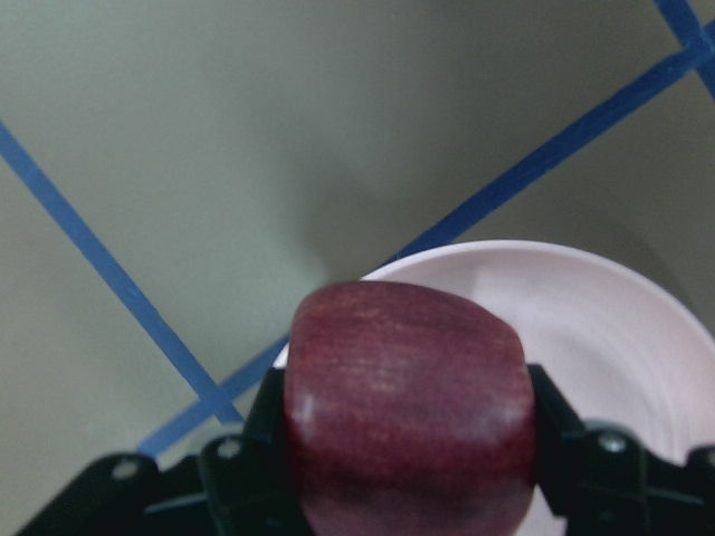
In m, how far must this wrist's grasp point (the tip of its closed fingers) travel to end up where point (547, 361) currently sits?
0.082

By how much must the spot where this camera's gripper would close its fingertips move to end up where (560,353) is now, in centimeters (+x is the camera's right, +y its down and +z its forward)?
(6.7, -0.3, 5.3)

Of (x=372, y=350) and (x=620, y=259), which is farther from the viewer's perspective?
(x=620, y=259)

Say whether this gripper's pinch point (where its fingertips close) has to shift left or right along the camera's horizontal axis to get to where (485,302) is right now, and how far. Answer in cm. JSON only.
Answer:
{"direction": "right", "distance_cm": 3.5}

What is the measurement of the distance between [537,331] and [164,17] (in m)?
0.189

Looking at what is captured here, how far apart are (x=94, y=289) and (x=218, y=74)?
10.3 centimetres

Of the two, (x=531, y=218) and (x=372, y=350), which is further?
(x=531, y=218)

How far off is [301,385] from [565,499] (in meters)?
0.064

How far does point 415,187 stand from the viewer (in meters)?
0.207

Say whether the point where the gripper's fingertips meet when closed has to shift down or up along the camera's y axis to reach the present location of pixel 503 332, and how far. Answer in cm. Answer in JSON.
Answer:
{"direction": "up", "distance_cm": 2.1}

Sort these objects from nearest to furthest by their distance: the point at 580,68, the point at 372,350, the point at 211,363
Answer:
the point at 372,350, the point at 580,68, the point at 211,363

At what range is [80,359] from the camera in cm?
22.4

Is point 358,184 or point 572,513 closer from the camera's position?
point 572,513

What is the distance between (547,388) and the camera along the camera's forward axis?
0.440ft

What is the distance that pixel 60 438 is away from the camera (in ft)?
0.760

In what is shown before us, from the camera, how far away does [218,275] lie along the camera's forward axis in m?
0.216

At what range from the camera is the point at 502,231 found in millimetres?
209

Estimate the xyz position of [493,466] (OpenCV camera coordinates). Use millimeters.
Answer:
(29, 46, 119)

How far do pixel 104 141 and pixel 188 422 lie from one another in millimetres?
123

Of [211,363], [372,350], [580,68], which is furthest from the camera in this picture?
[211,363]

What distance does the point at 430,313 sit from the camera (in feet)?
0.444

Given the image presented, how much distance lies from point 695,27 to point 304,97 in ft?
0.486

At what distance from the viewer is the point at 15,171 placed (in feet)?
0.690

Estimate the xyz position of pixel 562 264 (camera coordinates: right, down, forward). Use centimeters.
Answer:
(7.0, -0.1, 18.6)

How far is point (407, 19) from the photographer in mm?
195

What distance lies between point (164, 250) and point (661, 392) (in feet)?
0.684

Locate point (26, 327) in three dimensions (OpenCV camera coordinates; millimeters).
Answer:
(-145, 26, 223)
